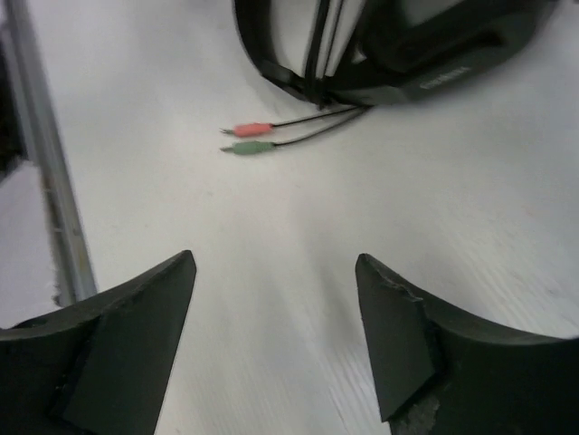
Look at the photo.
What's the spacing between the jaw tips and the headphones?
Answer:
4.8 inches
